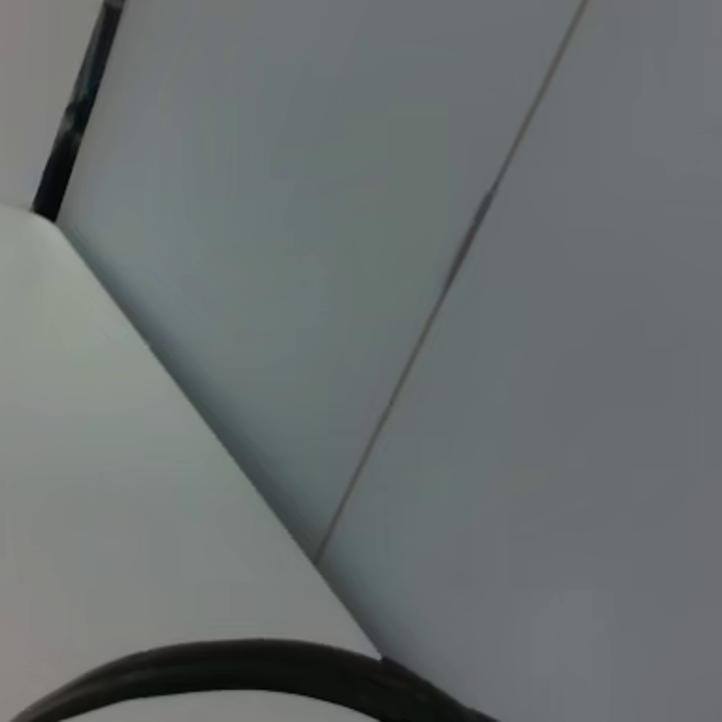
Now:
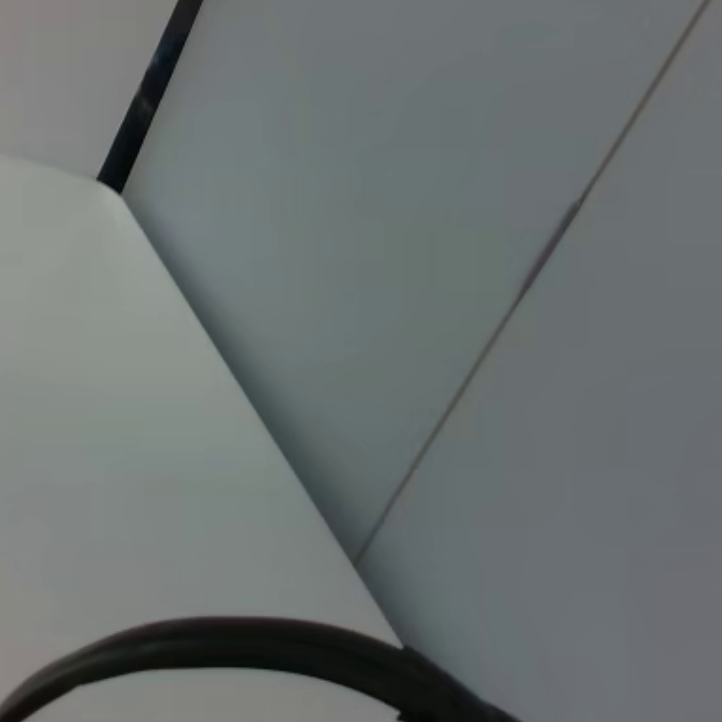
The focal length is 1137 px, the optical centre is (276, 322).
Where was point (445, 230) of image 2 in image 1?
[372, 230]
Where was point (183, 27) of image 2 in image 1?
[103, 51]
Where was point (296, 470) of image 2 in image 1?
[251, 479]
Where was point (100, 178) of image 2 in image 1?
[34, 208]
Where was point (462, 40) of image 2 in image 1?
[371, 43]
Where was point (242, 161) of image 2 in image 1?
[172, 179]
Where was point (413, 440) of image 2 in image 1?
[360, 438]
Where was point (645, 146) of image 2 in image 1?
[552, 131]
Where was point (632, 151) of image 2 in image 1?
[540, 137]
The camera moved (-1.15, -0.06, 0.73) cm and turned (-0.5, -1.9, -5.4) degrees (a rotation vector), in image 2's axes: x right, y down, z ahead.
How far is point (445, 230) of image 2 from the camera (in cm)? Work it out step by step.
In image 1: (372, 230)
Lens distortion: small
With the camera's turn undone = (372, 230) rotated by (0.5, 1.9, 5.4) degrees = (419, 231)
Disparity in x = 419 - 445 = -26 px
Pixels from centre = 419 - 276 = 143 px
Depth = (focal length × move right - pixels from centre × move ahead) / disparity = (1137 × (-1.15) - 143 × 0.73) / (-26) = (-1307.55 - 104.39) / (-26) = -1411.94 / (-26) = 54.3 cm
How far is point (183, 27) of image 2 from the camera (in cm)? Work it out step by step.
In image 1: (103, 51)
Lens distortion: small
With the camera's turn undone = (103, 51) rotated by (0.5, 1.9, 5.4) degrees = (168, 28)
Disparity in x = 168 - 183 = -15 px
Pixels from centre = 168 - 276 = -108 px
Depth = (focal length × move right - pixels from centre × move ahead) / disparity = (1137 × (-1.15) - (-108) × 0.73) / (-15) = (-1307.55 - (-78.84)) / (-15) = -1228.71 / (-15) = 81.9 cm
